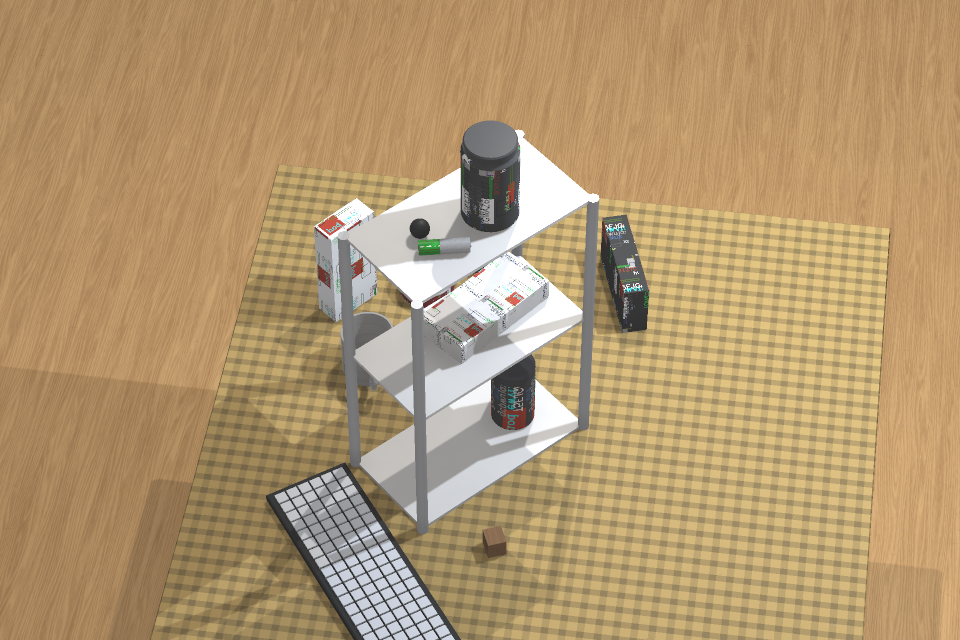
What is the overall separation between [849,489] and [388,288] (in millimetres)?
797

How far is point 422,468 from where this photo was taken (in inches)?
155.94

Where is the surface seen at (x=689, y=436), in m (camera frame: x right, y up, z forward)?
(0.315, -0.175, 4.198)

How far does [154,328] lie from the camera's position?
5311 mm

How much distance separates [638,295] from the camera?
4273 millimetres

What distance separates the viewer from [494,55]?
5807mm

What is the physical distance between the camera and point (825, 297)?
14.378 ft

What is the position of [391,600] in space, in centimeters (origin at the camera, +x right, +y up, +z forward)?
(-12.6, -39.9, 397.9)

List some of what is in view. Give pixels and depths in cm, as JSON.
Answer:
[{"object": "jar", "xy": [490, 176], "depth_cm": 370.6}, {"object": "ball", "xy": [419, 228], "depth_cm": 376.7}]

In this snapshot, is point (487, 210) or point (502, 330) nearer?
point (487, 210)

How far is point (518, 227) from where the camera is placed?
149.65 inches

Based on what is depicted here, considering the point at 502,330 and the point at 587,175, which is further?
the point at 587,175

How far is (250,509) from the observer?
4.107 m

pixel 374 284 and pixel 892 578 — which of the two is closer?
pixel 374 284

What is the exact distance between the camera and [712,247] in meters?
4.453

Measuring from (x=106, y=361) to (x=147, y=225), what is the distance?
35.4cm

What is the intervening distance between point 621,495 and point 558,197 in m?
0.524

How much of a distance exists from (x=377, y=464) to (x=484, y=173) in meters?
0.630
